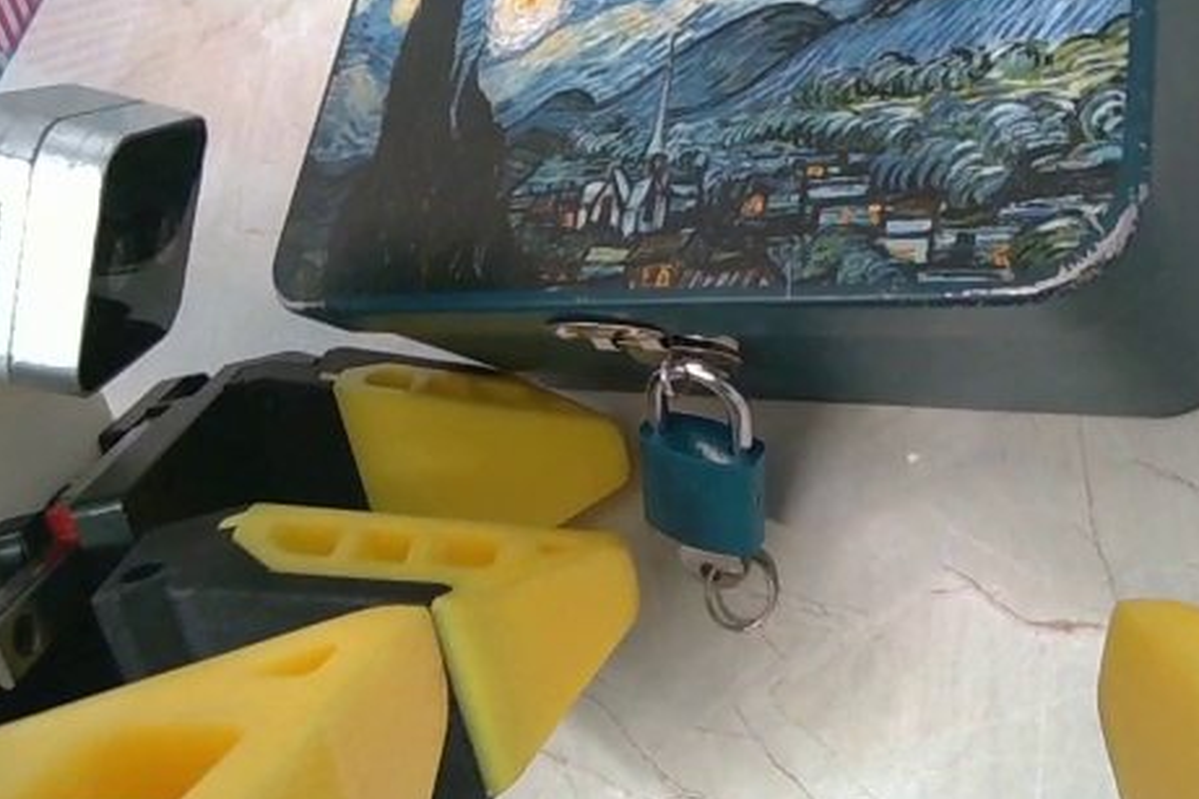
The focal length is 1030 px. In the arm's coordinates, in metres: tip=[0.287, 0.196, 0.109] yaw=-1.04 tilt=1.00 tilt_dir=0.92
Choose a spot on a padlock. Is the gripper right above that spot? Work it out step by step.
Padlock: at (703, 464)
Going straight down, the gripper lands at: (1073, 696)
Gap right in the image ~ -0.053 m
Gap up in the image ~ 0.040 m
Image right, in the arm's axes = (cos(yaw), sin(yaw)) = (cos(-1.04), sin(-1.04)) = (0.506, -0.862)
Image up, in the arm's axes = (-sin(yaw), cos(yaw)) = (0.862, 0.506)
Move = gap right * image right + gap up * image up = -0.053 * (0.506, -0.862) + 0.040 * (0.862, 0.506) = (0.008, 0.066) m
Target = tip + move = (0.287, 0.196) + (0.008, 0.066) = (0.295, 0.262) m
Distance to move = sqrt(0.008**2 + 0.066**2) = 0.066 m
Lined up (within 0.02 m)? 0.066 >= 0.02, so no
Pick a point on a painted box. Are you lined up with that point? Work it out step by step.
Painted box: at (802, 6)
Going straight down, the gripper lands at: (1073, 696)
Gap right in the image ~ -0.006 m
Gap up in the image ~ 0.093 m
Image right, in the arm's axes = (cos(yaw), sin(yaw)) = (cos(-1.04), sin(-1.04)) = (0.506, -0.862)
Image up, in the arm's axes = (-sin(yaw), cos(yaw)) = (0.862, 0.506)
Move = gap right * image right + gap up * image up = -0.006 * (0.506, -0.862) + 0.093 * (0.862, 0.506) = (0.077, 0.052) m
Target = tip + move = (0.287, 0.196) + (0.077, 0.052) = (0.364, 0.248) m
Distance to move = sqrt(0.077**2 + 0.052**2) = 0.093 m
Lined up (within 0.02 m)? 0.093 >= 0.02, so no
